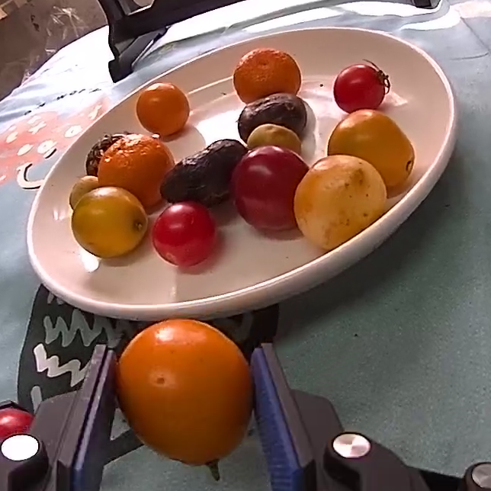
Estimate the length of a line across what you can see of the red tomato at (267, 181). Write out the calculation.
Real size ≈ 3.7 cm
Edges: (257, 228), (275, 147)
Size in the image = √((275 − 257)² + (228 − 147)²) = 83 px
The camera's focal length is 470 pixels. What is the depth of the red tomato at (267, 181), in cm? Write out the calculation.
Depth = focal length × real size ÷ size in the image = 470 × 3.7 ÷ 83 = 21.0 cm
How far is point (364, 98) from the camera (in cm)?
24.3
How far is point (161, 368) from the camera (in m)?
0.11
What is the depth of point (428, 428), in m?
0.13
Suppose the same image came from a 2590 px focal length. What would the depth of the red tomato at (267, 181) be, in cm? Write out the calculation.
Depth = focal length × real size ÷ size in the image = 2590 × 3.7 ÷ 83 = 115.5 cm
